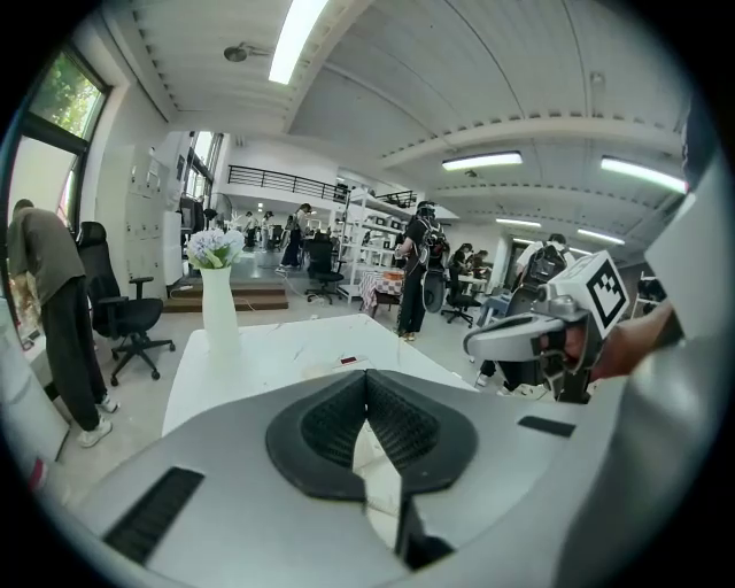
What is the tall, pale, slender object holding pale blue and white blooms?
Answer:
It is a vase with flowers in it.
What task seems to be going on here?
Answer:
Someone seems to be using hand-held grippers at a white table, perhaps to record demonstrations for a robot.
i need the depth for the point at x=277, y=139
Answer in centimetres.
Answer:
Approx. 214 centimetres
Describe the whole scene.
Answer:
This is a wide fisheye view of a bright, busy workshop or office, with a gripper's dark jaws in the foreground over a white table. A vase of flowers stands on the table, and a second gripper with a black-and-white marker is held on the right. Several people, office chairs, shelves and a raised area with a black railing can be seen in the background.
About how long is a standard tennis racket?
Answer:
A standard adult tennis racket is about 69 centimetres (27 inches) long.
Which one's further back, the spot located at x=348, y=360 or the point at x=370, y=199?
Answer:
The point at x=370, y=199
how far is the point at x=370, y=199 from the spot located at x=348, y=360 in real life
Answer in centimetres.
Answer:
Approx. 299 centimetres
